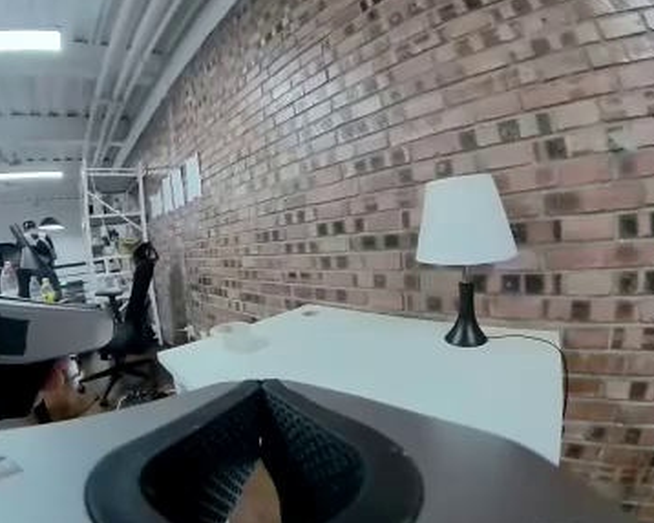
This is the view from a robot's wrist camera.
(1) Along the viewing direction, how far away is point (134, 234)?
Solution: It's roughly 2.57 metres from the lens.
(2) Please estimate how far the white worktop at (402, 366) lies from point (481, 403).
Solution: About 0.17 metres.
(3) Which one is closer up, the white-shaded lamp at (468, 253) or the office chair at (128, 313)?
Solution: The white-shaded lamp is closest.
